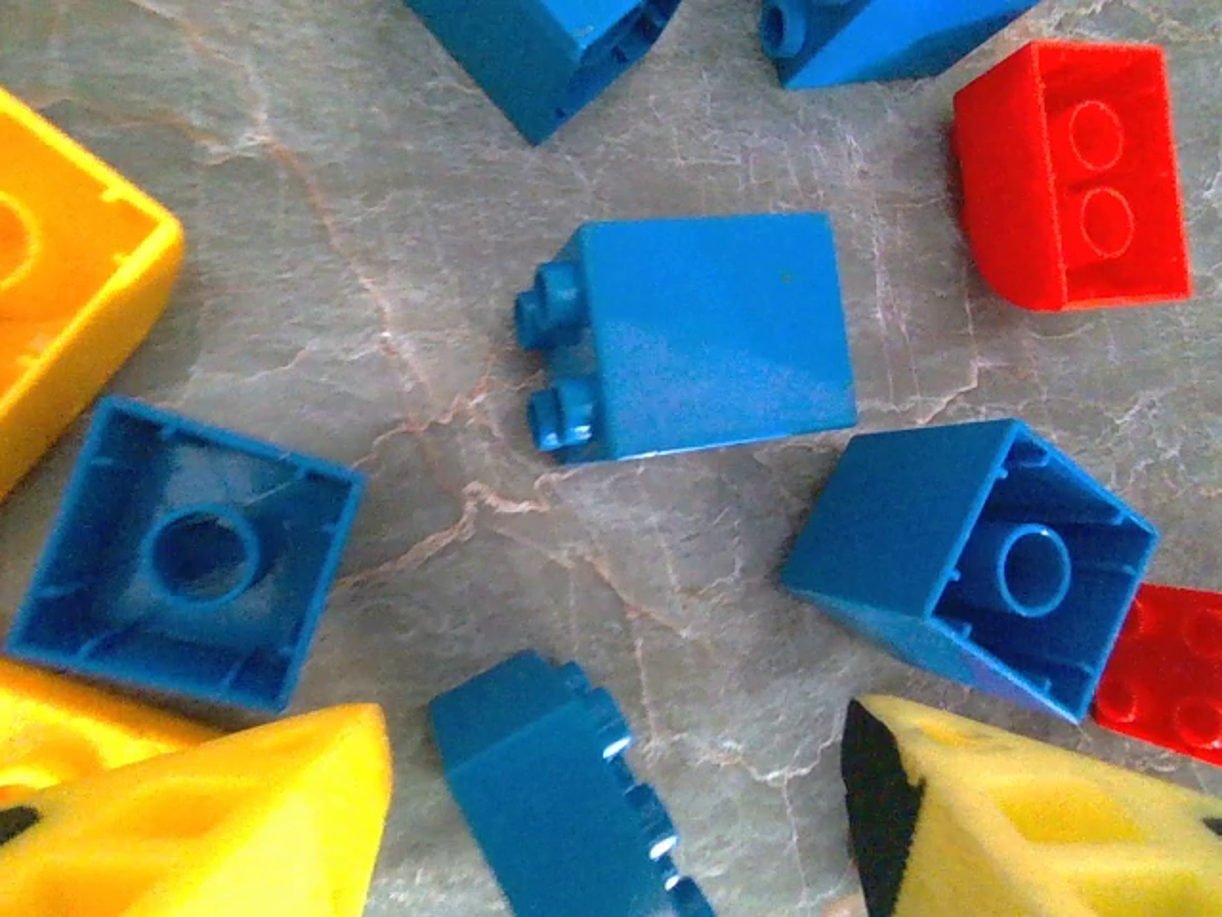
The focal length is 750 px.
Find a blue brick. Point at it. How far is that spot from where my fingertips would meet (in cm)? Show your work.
Where the fingertips would meet: at (611, 738), depth ≈ 9.4 cm
Blue brick: at (554, 793), depth ≈ 9.6 cm
Forward = object depth - fingertip depth = 9.6 - 9.4 = 0.2 cm
Right of the fingertips ≈ -0.7 cm
Down from the fingertips ≈ 0.8 cm
Distance = √(forward² + right² + down²) = √(0.2² + (-0.7)² + 0.8²) = 1.1 cm
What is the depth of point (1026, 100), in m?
0.13
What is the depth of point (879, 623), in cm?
11.9
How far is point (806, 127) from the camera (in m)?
0.14
